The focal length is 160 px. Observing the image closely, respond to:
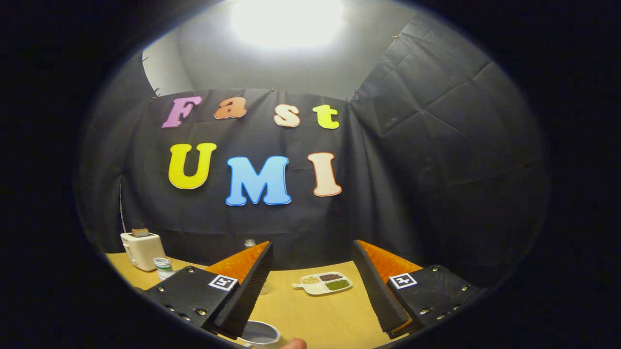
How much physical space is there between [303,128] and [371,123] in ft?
1.567

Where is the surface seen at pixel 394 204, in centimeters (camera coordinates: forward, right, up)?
(77.9, 43.0, -14.9)

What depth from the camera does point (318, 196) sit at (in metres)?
0.905

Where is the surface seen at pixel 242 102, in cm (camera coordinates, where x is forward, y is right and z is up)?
(95.2, -53.7, 66.2)

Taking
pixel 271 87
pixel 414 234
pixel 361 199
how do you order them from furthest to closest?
pixel 271 87 > pixel 361 199 > pixel 414 234

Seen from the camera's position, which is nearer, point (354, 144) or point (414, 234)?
point (414, 234)

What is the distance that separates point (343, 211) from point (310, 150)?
19.08 inches

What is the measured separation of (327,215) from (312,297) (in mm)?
577

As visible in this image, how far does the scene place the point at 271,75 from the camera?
1039 mm

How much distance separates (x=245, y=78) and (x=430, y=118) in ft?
4.488

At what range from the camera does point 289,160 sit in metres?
0.932

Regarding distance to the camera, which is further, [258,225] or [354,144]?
[354,144]

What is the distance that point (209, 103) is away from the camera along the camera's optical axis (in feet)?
2.772

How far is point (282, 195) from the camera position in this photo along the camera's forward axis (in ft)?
2.737

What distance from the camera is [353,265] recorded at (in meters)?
0.557

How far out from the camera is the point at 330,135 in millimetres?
1100

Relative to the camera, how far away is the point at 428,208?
23.23 inches

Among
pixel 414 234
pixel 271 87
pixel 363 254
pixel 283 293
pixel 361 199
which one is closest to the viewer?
pixel 363 254

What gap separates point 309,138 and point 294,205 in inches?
20.56

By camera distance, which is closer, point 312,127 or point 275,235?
point 275,235

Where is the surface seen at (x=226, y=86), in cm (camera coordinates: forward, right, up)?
(96.0, -74.8, 91.6)

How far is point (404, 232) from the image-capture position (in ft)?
2.268

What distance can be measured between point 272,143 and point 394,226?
0.891m
